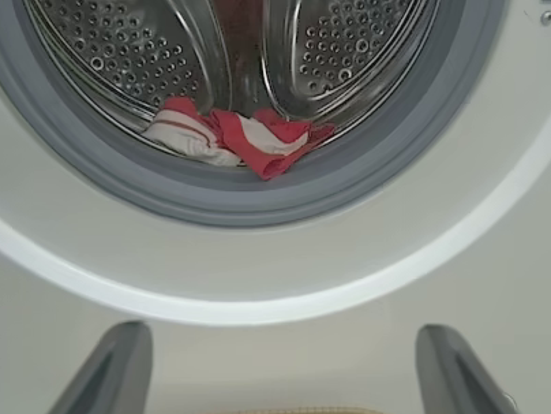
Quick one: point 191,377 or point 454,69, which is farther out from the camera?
point 191,377
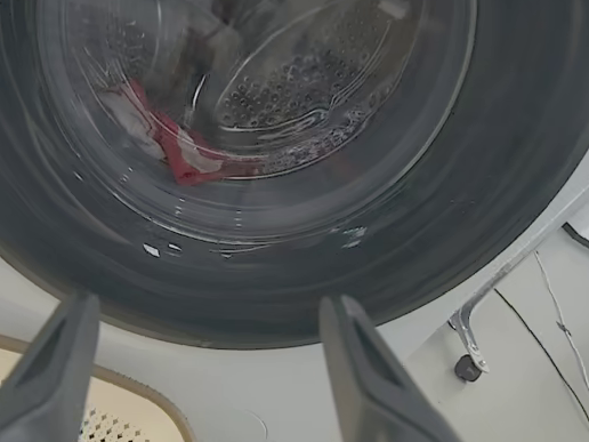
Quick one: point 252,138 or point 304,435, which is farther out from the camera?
point 304,435
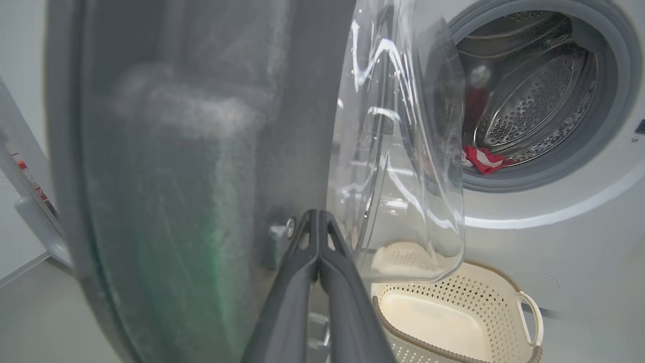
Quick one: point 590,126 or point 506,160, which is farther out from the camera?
point 506,160
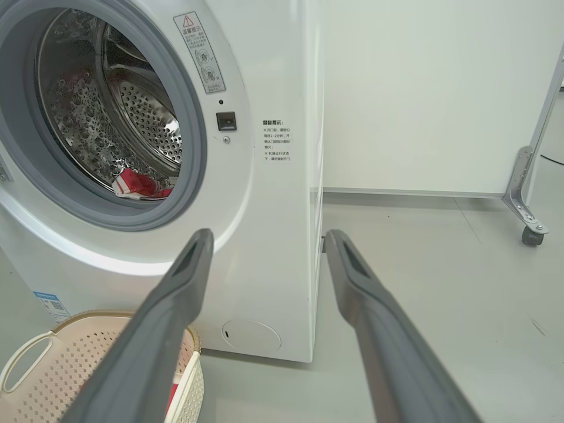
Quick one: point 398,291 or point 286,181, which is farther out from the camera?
point 398,291
